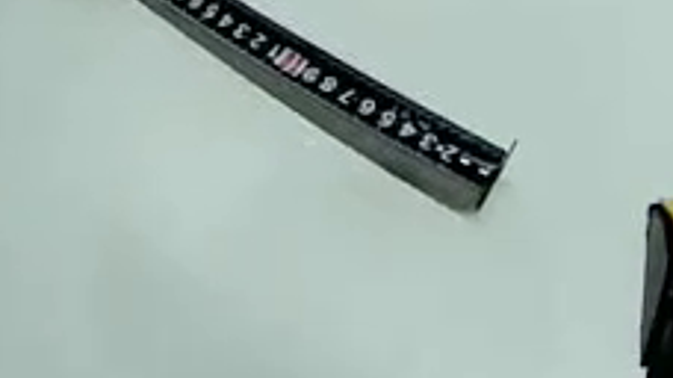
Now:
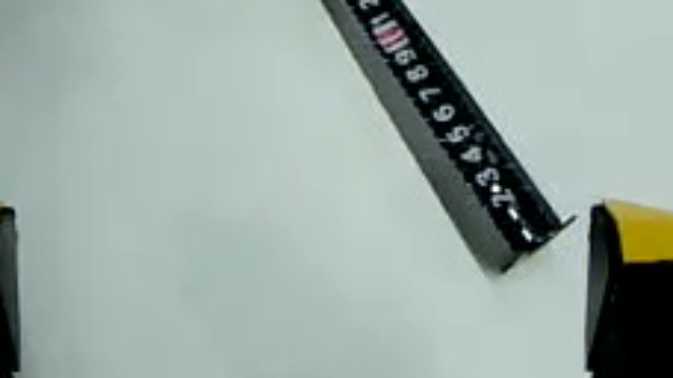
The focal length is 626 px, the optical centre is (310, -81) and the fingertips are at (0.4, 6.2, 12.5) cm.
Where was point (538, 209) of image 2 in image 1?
[481, 149]
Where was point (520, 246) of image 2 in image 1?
[483, 183]
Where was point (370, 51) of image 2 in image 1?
[278, 80]
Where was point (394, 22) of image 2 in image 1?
[288, 49]
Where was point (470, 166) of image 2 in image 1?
[411, 139]
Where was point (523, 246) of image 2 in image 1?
[485, 182]
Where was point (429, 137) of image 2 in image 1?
[364, 129]
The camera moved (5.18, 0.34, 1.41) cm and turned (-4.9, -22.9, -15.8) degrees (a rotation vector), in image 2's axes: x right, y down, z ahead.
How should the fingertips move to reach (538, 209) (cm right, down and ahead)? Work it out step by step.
Same point in image 1: (481, 149)
Lens distortion: too large to triangulate
Depth ≈ 18.4 cm
Right of the camera ≈ 7.6 cm
Down from the camera ≈ 9.7 cm
From the fingertips = (right, down, depth) - fingertips = (7.6, 9.7, 18.4) - (0.4, 6.2, 12.5) = (7.2, 3.5, 5.9) cm
Between the fingers? no
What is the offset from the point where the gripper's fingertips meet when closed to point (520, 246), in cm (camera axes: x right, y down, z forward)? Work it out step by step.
Same point in image 1: (483, 183)
Lens distortion: too large to triangulate
Depth ≈ 17.5 cm
Right of the camera ≈ 6.8 cm
Down from the camera ≈ 10.6 cm
From the fingertips = (right, down, depth) - fingertips = (6.8, 10.6, 17.5) - (0.4, 6.2, 12.5) = (6.4, 4.4, 5.0) cm
Between the fingers? no
